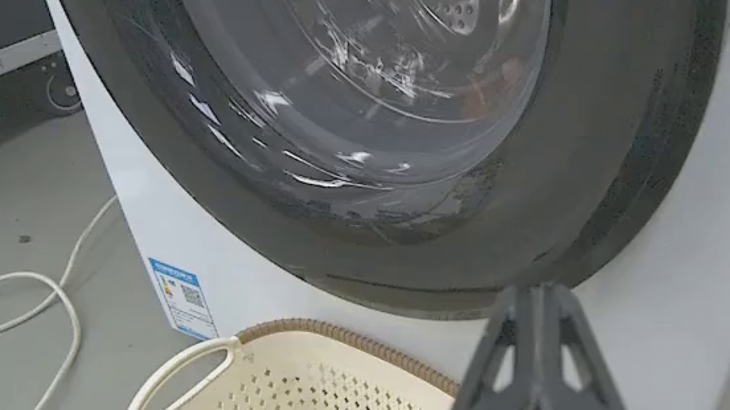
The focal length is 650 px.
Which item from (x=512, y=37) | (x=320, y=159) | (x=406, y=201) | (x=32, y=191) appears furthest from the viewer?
(x=32, y=191)

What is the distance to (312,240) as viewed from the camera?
1.730 feet

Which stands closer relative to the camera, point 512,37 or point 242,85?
point 512,37

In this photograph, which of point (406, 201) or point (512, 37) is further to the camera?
point (406, 201)

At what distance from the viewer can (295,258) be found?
55.4cm

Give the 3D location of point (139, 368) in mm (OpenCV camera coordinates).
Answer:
(-262, 196, 830)

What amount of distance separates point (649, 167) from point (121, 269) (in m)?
0.84

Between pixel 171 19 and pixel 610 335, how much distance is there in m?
0.40

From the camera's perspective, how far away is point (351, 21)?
1.646 feet

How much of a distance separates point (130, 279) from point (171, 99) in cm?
49.0

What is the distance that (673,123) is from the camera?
302 mm

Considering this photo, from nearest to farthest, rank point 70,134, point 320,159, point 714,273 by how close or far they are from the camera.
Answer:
point 714,273 < point 320,159 < point 70,134

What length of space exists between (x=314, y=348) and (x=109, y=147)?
0.892 ft

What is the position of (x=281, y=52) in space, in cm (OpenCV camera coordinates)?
(-6.3, -12.0, 55.6)

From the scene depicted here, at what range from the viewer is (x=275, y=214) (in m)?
0.54

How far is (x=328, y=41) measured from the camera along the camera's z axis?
1.717ft

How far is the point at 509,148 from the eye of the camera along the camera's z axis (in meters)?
0.40

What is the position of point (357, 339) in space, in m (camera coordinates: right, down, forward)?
(-0.007, 0.127, 0.619)

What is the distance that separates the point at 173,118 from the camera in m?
0.56

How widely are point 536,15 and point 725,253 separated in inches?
7.44

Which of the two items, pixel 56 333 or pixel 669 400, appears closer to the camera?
pixel 669 400

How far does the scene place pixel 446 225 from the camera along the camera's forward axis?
1.449ft

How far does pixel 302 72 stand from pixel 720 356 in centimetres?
38.9
